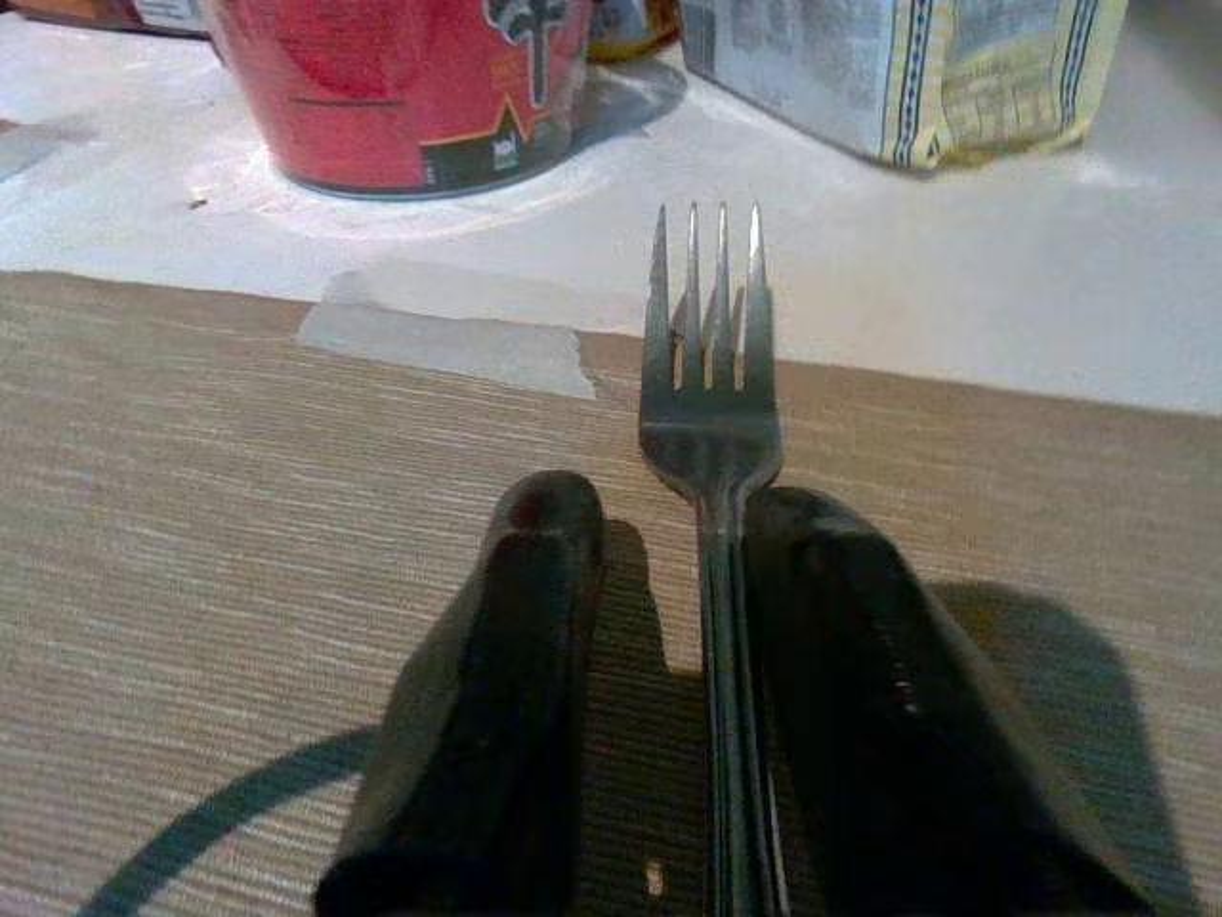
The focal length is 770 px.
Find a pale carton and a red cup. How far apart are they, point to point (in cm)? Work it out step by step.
Pale carton: at (896, 67), depth: about 21.2 cm
Red cup: at (411, 88), depth: about 20.2 cm
Gap across the image: about 13.2 cm
Depth gap = 21.2 - 20.2 = 1.0 cm
Distance = sqrt(gap across the image^2 + depth gap^2) = sqrt(13.2^2 + 1.0^2) = 13.2 cm
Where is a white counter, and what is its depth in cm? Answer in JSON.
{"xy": [995, 268], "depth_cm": 18.7}
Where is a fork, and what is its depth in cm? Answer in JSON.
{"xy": [713, 411], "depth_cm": 14.4}
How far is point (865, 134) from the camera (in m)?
0.231
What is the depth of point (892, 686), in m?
0.065
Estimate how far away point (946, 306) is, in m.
0.173
